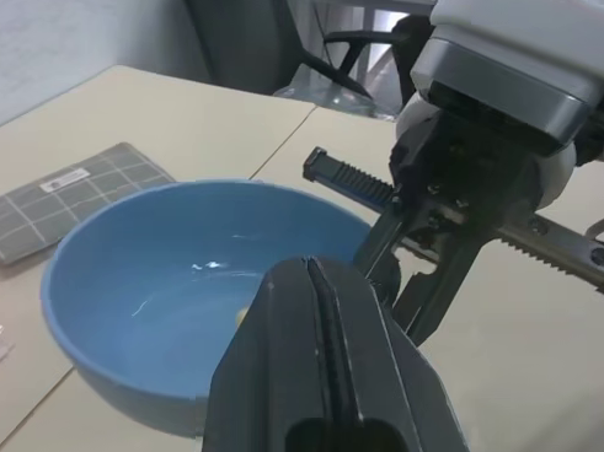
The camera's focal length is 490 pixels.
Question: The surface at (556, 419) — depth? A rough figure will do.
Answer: Looking through the camera, the surface at (556, 419) is about 36 cm away.

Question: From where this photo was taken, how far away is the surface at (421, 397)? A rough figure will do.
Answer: The distance between the lens and the surface at (421, 397) is 6 cm.

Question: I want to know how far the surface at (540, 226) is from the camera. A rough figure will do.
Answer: By my estimate, the surface at (540, 226) is 16 cm from the camera.

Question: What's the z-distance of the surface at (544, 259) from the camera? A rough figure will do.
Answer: The camera is separated from the surface at (544, 259) by 16 cm.

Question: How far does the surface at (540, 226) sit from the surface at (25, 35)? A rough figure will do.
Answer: The distance from the surface at (25, 35) to the surface at (540, 226) is 78 cm.

